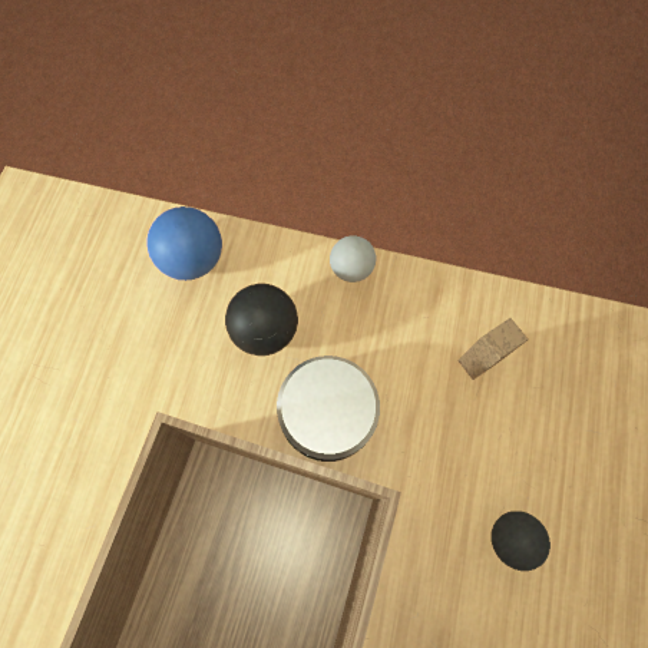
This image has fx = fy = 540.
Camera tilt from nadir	18 degrees
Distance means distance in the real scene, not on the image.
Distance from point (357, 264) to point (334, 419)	137 millimeters
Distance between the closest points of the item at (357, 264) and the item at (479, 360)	109 millimeters
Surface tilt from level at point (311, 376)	0 degrees
